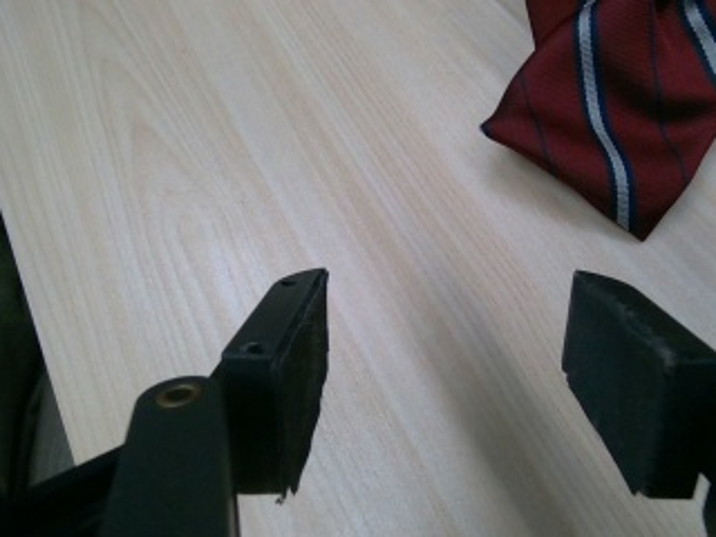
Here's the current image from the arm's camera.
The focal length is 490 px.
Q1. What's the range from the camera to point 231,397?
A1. 7.1 cm

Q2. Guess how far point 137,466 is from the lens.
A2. 5.7 cm

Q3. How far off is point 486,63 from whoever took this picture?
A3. 17.3 cm

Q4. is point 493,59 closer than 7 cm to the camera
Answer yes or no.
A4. no

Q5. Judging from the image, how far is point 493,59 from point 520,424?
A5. 12.6 cm

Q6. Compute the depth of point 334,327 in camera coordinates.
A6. 16.3 cm

